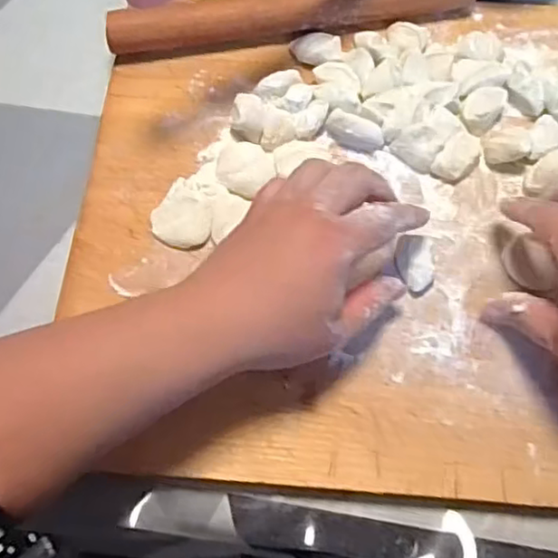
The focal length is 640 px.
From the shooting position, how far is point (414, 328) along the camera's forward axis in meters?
0.381

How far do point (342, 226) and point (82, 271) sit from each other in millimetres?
167

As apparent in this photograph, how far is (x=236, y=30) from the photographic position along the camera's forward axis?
17.13 inches

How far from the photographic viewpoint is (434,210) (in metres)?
0.407

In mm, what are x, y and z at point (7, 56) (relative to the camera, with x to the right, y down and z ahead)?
(-211, -173, 470)

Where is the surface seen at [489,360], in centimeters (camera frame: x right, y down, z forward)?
(12.0, 4.4, 37.6)

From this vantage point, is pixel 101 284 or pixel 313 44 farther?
pixel 313 44

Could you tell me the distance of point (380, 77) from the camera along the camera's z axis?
0.421m

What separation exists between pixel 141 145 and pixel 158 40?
3.10 inches

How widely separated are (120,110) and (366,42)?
0.178 metres

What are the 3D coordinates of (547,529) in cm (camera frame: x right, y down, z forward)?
(14.3, 13.0, 36.5)

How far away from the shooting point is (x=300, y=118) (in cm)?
40.9

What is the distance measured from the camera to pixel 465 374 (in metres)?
0.373

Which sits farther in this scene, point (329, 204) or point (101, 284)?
point (101, 284)

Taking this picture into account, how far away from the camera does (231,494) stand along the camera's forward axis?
1.211 feet

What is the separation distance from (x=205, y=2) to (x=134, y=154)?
0.116 metres

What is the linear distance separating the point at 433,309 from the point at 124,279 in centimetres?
18.6

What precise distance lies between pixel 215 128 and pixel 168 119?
3.3 cm

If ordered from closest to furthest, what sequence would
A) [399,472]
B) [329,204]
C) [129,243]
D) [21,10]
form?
[329,204], [399,472], [129,243], [21,10]

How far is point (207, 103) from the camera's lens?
433 mm

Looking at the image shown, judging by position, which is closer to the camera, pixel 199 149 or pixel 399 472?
pixel 399 472

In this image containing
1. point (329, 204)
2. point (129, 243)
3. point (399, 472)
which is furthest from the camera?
point (129, 243)

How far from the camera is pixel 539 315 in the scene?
0.344m
